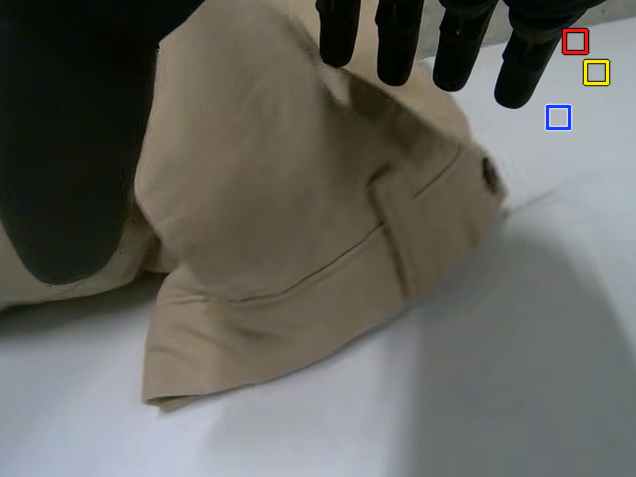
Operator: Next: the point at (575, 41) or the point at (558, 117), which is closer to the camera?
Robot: point at (558, 117)
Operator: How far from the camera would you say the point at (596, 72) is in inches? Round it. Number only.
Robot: 15
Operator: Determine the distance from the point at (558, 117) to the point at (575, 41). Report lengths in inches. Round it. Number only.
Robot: 11
